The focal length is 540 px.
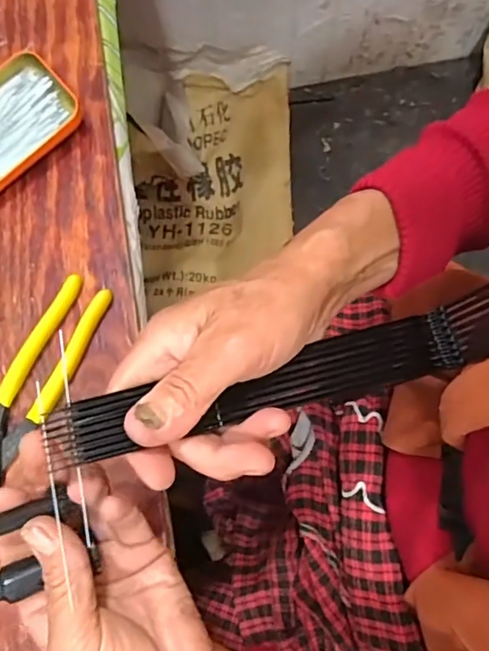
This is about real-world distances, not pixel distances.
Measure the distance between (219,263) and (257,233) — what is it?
0.107 meters

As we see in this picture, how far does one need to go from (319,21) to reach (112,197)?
86.9 centimetres

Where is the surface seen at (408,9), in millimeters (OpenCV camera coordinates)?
(317, -611, 1111)

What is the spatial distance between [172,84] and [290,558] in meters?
0.981

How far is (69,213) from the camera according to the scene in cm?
41.6

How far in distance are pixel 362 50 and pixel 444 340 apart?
1082 millimetres

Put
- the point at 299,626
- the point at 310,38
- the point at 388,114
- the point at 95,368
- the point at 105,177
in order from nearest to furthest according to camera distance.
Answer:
the point at 95,368 < the point at 105,177 < the point at 299,626 < the point at 310,38 < the point at 388,114

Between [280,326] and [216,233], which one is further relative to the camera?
[216,233]

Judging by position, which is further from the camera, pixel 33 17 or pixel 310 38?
pixel 310 38

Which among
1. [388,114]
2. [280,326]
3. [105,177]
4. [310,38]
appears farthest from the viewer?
[388,114]

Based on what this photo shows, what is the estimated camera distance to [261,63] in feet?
3.821

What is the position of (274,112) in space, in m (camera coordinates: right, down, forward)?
(0.061, -0.451, 1.189)

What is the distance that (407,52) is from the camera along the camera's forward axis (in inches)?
49.42

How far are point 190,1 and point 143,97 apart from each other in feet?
0.707

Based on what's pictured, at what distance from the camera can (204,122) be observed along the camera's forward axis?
116.5 cm

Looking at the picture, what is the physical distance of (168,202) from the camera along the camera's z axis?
1.225 m

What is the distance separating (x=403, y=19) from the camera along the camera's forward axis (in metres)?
1.149

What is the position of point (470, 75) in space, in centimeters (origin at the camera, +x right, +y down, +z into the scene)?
(50.9, -56.3, 128.9)

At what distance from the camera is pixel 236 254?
119.9 cm

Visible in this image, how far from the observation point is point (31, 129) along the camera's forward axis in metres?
0.422

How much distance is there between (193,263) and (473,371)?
3.071ft

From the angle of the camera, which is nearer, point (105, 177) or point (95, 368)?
point (95, 368)

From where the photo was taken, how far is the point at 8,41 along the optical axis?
454 mm
